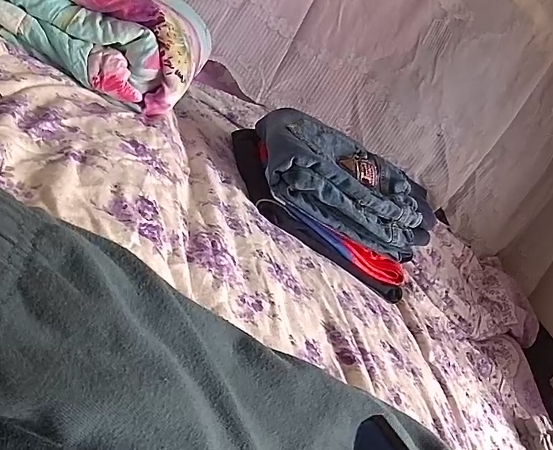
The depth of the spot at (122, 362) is 124 mm.
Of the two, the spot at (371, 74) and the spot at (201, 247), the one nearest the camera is the spot at (201, 247).
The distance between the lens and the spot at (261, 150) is 615 mm.
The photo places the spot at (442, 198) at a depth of 942 mm.
